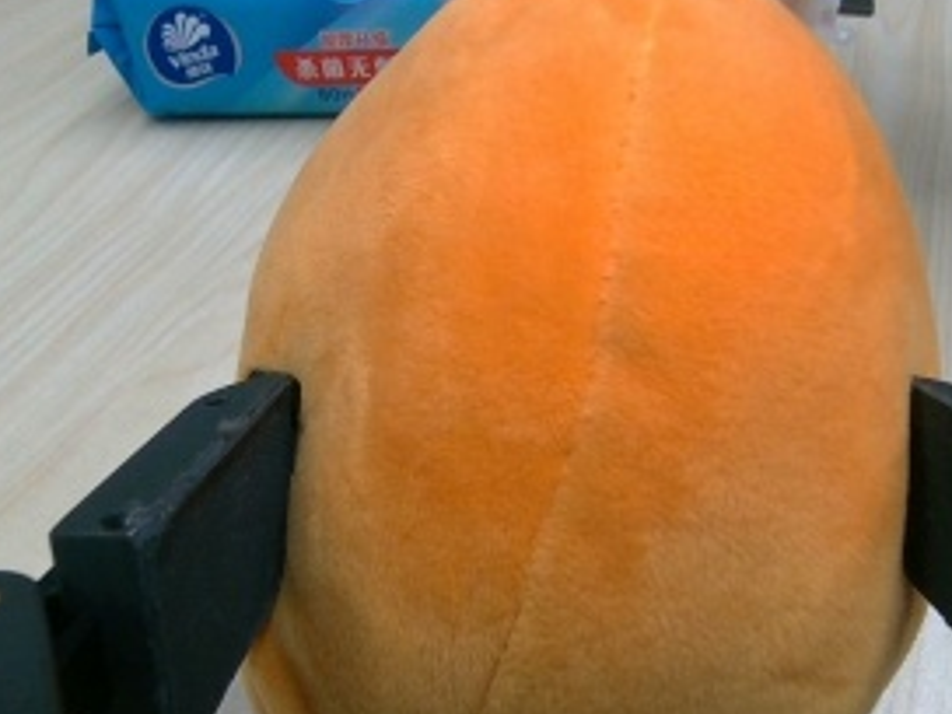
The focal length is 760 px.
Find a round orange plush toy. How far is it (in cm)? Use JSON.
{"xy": [593, 309], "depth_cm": 7.4}
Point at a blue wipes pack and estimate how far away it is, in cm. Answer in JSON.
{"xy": [239, 29], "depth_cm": 27.2}
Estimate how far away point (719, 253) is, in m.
0.075
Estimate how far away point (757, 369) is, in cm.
7.5
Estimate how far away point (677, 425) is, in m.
0.074
